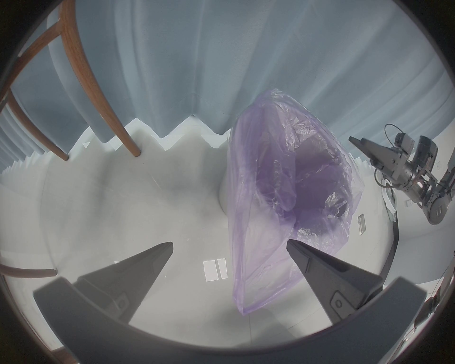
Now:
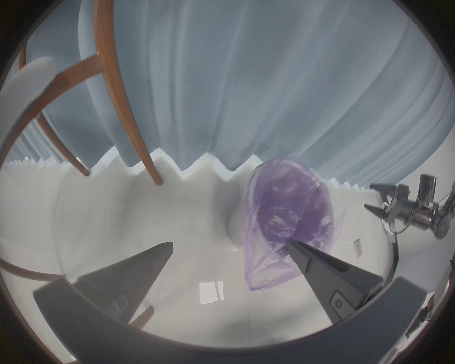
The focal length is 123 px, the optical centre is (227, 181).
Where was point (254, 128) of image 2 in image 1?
[240, 73]
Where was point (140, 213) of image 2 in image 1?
[120, 191]
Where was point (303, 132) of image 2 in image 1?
[301, 82]
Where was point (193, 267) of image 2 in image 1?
[182, 248]
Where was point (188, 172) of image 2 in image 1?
[170, 141]
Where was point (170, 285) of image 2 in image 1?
hidden
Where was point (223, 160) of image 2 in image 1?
[209, 122]
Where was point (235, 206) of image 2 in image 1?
[227, 175]
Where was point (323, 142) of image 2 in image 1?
[324, 101]
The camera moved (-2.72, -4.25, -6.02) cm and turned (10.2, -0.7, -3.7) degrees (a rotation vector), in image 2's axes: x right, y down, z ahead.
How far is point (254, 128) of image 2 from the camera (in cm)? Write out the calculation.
In image 1: (240, 73)
Lens distortion: too large to triangulate
Estimated depth: about 29.1 cm
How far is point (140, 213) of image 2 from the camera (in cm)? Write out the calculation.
In image 1: (120, 191)
Lens distortion: too large to triangulate
Estimated depth: about 34.3 cm
